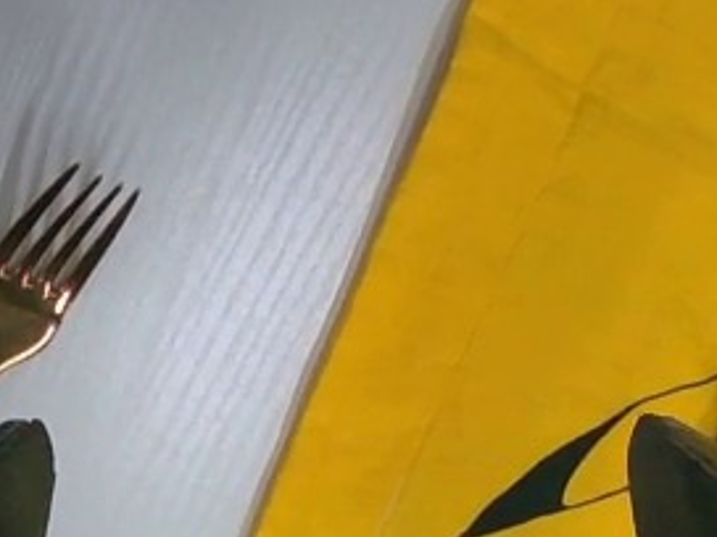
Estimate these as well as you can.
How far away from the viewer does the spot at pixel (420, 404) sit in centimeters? 30.9
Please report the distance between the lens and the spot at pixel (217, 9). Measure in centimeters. 24.5
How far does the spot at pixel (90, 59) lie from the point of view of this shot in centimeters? 23.8
